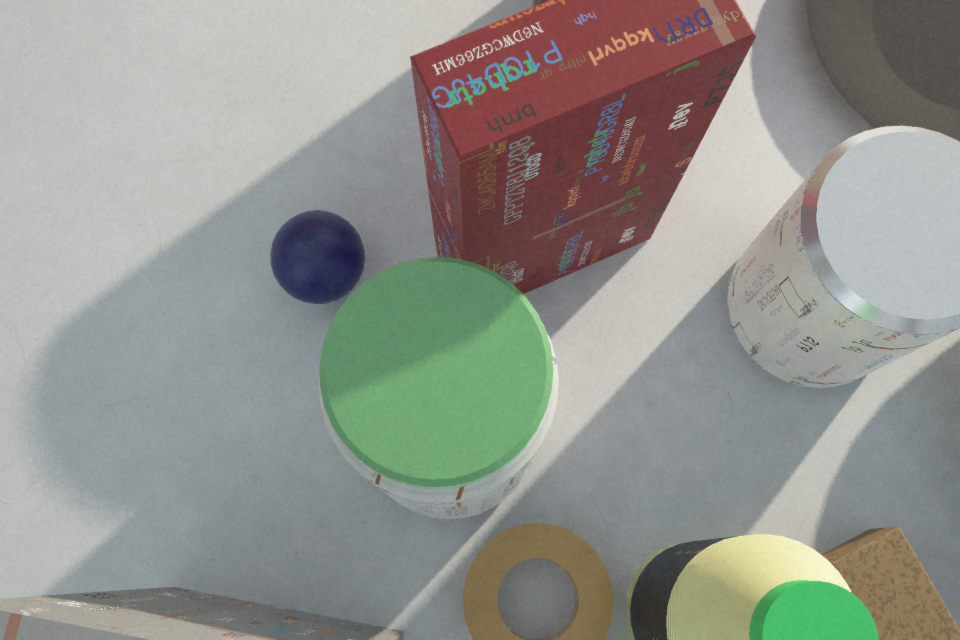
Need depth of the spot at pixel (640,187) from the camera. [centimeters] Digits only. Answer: 36.3
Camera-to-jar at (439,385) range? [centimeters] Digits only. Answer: 28.5
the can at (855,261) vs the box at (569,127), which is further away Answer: can
